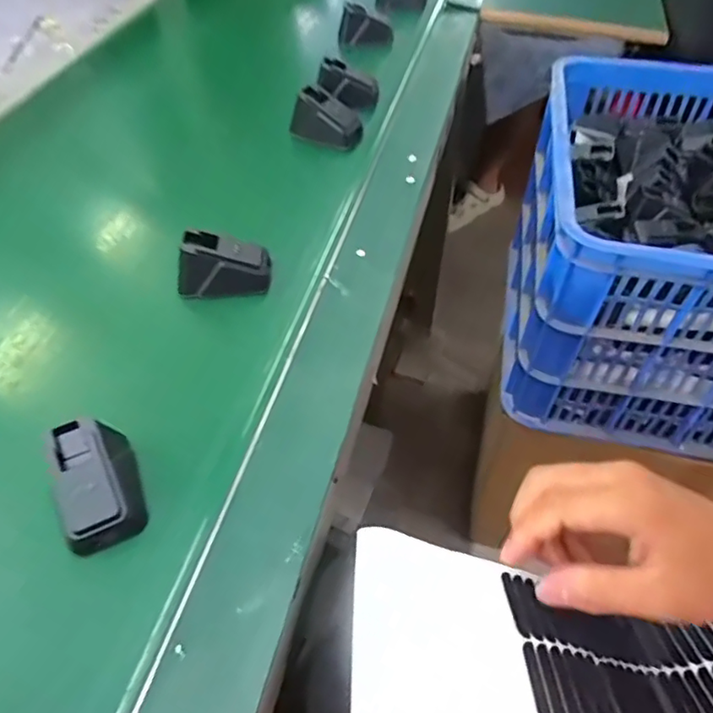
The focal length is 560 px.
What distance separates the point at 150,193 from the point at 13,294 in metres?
0.35

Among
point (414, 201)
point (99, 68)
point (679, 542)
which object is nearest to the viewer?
point (679, 542)

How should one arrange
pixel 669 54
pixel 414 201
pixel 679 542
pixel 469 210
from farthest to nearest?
pixel 469 210
pixel 669 54
pixel 414 201
pixel 679 542

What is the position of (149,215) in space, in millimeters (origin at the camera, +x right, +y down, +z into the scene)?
(-453, -308, 1238)

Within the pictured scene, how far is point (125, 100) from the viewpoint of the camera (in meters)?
1.08

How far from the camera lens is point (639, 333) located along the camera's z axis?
0.59 meters

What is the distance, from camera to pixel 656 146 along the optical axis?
66.3 centimetres

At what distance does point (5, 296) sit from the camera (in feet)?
3.71

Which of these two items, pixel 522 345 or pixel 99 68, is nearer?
pixel 522 345

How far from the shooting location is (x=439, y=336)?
130.5cm

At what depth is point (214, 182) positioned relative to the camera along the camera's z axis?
1.25m

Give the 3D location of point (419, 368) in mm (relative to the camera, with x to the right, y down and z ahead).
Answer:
(142, 28, 1276)

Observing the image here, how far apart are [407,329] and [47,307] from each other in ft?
2.53

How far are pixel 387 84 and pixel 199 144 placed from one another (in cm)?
56.4

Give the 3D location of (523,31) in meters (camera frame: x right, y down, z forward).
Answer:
(0.228, -0.445, 0.773)

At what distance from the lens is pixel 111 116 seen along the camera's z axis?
3.585 ft

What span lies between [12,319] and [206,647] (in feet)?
3.60

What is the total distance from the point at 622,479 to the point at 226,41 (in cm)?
106.3

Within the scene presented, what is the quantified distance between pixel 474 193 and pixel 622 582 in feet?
4.52

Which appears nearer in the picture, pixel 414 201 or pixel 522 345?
pixel 414 201

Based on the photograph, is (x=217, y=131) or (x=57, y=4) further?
(x=217, y=131)

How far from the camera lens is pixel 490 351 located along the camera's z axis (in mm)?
1325

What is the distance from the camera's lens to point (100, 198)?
1.18 metres
